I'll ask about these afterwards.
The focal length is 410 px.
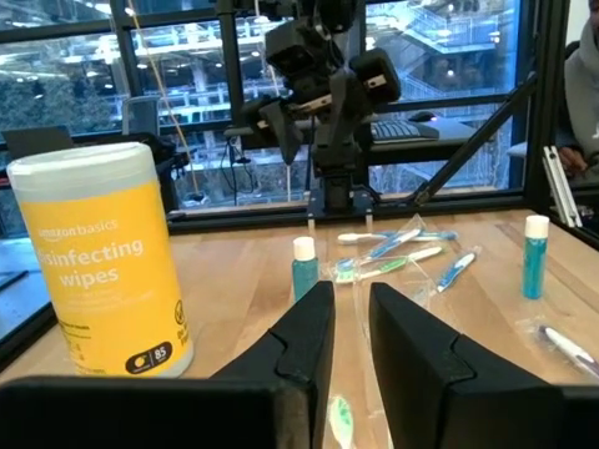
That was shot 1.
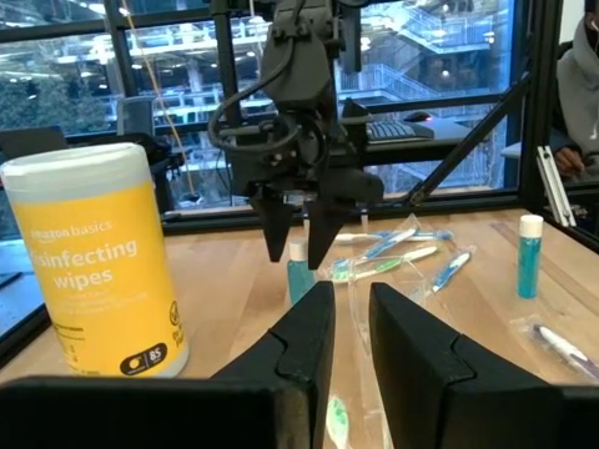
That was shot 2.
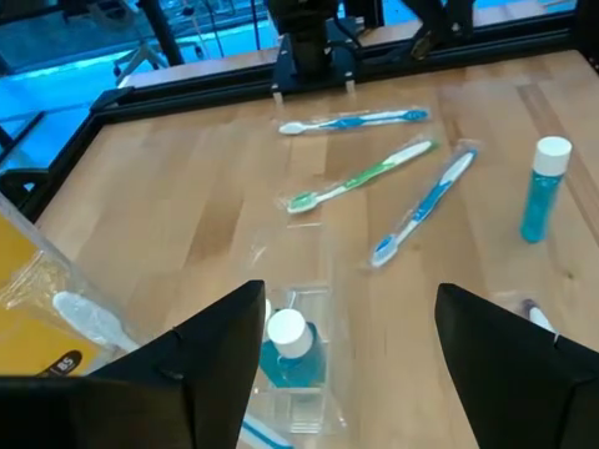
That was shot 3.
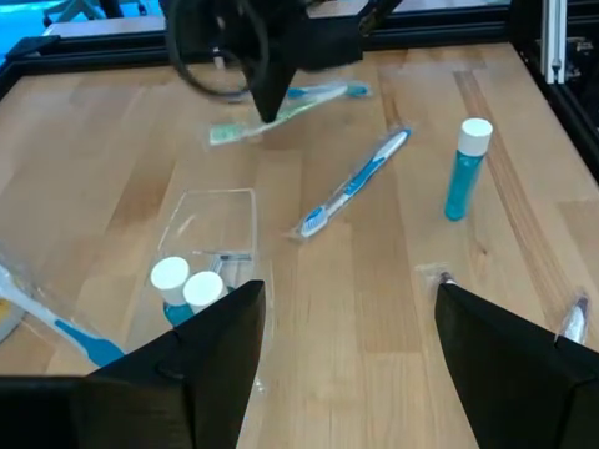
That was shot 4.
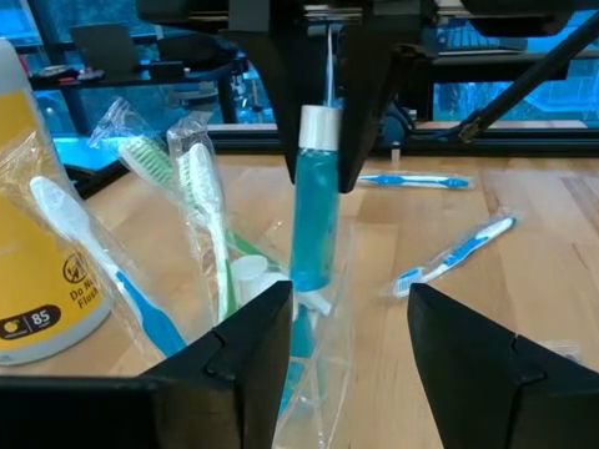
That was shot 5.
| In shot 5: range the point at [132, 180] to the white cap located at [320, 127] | 20.1 in |
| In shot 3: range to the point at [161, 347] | 2.7 in |
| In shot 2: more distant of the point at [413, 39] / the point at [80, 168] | The point at [413, 39] |
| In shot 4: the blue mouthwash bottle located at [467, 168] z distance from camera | 12.6 in |
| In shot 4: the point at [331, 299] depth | 12.6 in |
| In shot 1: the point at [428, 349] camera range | 2.7 in |
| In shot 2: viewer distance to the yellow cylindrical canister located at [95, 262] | 12.4 in |
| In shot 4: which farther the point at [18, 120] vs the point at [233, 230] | The point at [18, 120] |
